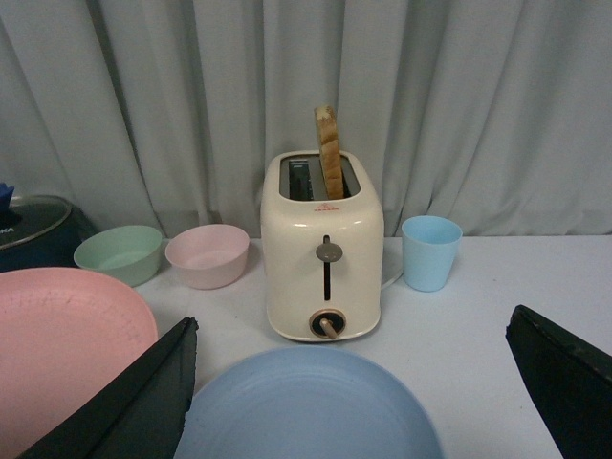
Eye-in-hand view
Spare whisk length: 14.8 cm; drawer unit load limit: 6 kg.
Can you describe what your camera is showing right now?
A cream toaster with a slice of bread sticking out stands on a white table in front of a grey curtain, with a blue plate, a pink dish, small pink and green bowls, a light blue cup and a dark lidded pot around it, and two black gripper fingers at the edges.
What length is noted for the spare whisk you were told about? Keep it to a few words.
14.8 cm
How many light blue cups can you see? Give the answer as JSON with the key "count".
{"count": 1}
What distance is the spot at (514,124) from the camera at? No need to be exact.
~0.51 m.
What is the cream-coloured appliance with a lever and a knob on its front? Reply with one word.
Toaster
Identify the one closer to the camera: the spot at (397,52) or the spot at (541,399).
The spot at (541,399).
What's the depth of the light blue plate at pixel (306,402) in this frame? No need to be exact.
~0.36 m.
